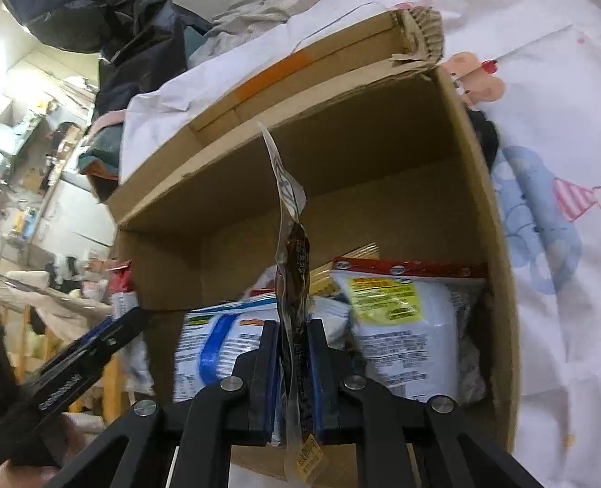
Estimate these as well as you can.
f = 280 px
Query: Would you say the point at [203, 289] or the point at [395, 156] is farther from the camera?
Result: The point at [203, 289]
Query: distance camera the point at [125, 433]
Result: 50 millimeters
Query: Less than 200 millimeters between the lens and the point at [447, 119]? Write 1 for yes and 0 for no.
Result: 1
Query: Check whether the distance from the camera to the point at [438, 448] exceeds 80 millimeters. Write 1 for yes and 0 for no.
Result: 0
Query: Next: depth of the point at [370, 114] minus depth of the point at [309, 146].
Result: -28 millimeters
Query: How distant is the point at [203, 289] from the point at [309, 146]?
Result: 213 millimeters
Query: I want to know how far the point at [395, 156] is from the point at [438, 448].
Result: 165 millimeters
